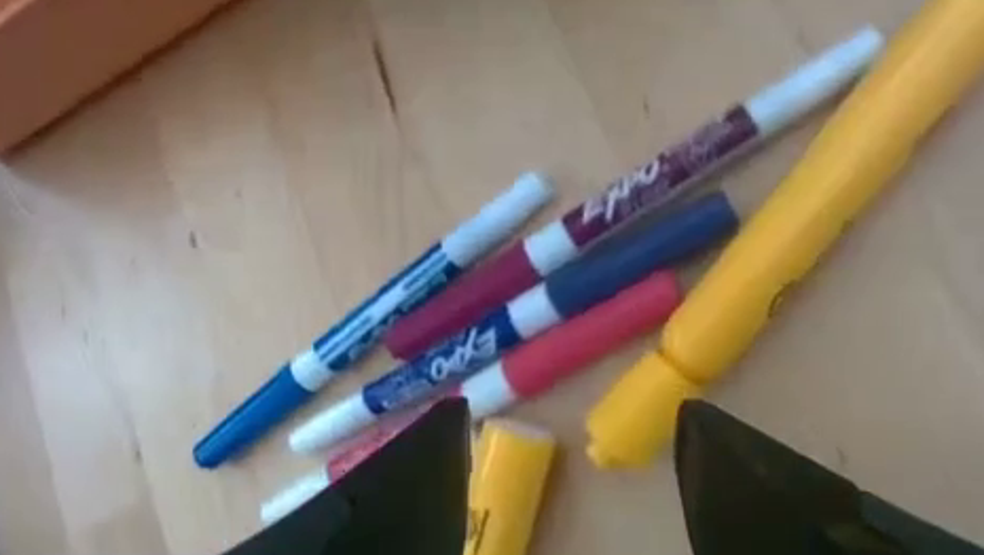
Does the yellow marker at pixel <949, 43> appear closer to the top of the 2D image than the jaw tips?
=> Yes.
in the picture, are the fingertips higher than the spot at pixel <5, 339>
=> No.
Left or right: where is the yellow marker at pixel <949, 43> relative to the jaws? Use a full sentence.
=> The yellow marker at pixel <949, 43> is positioned to the gripper's right.
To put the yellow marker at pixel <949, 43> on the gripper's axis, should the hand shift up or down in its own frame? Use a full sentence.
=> In the gripper frame, pointing straight at the yellow marker at pixel <949, 43> requires the gripper to move up.
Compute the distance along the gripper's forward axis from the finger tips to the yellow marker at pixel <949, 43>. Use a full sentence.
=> In the gripper's forward direction, the gap from the tips to the yellow marker at pixel <949, 43> measures 5.9 cm.
